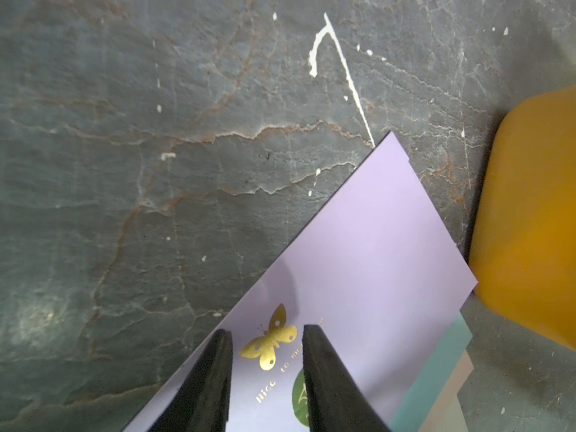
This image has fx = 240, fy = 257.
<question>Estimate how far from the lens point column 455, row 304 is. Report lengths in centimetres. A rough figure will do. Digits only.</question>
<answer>18</answer>
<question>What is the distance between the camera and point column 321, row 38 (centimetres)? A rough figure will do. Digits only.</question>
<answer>10</answer>
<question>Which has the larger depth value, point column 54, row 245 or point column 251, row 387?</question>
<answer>point column 251, row 387</answer>
